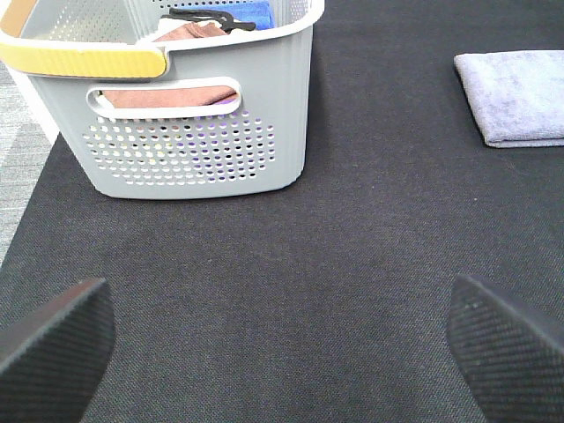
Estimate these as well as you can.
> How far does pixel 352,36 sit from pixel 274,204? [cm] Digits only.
32.2
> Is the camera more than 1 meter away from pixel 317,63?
No
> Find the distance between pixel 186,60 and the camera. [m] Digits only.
0.307
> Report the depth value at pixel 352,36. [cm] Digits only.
63.0
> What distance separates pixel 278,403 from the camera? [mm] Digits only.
323
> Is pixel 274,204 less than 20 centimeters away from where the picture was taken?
No
